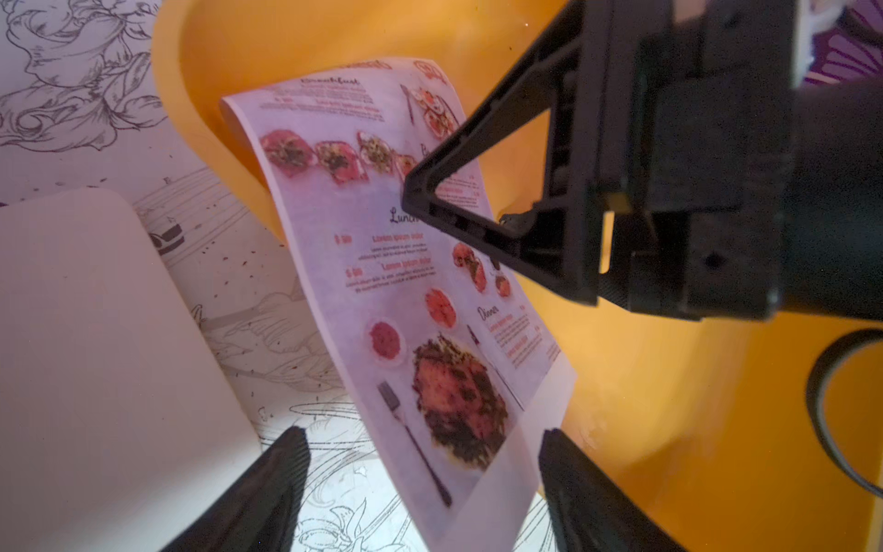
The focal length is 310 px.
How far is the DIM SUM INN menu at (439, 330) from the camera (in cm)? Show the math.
Actual size ~ 16.9 cm
Endpoints: (325, 71), (523, 519)
Apparent size = sqrt((523 - 325)**2 + (519 - 71)**2) = 490 px
Depth = focal length * actual size / apparent size = 310 * 16.9 / 490 = 10.7 cm
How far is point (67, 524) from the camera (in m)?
0.124
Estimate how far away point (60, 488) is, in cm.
12.6
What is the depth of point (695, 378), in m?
0.211
